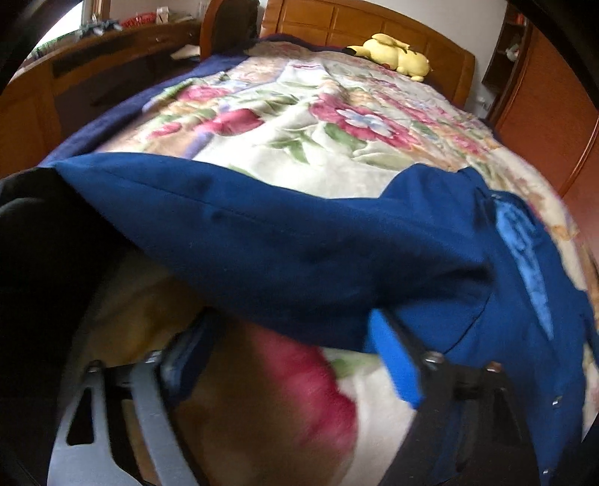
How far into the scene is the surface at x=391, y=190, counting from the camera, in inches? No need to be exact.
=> The estimated depth of the surface at x=391, y=190 from the camera is 8 inches.
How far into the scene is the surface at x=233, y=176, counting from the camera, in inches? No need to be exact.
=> The estimated depth of the surface at x=233, y=176 from the camera is 4 inches.
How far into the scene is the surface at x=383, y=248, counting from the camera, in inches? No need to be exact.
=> The estimated depth of the surface at x=383, y=248 from the camera is 4 inches.
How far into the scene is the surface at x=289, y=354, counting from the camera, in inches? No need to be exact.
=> The estimated depth of the surface at x=289, y=354 from the camera is 4 inches.
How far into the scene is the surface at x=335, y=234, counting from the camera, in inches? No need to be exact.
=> The estimated depth of the surface at x=335, y=234 from the camera is 4 inches.
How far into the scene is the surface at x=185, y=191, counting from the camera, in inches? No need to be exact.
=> The estimated depth of the surface at x=185, y=191 from the camera is 3 inches.
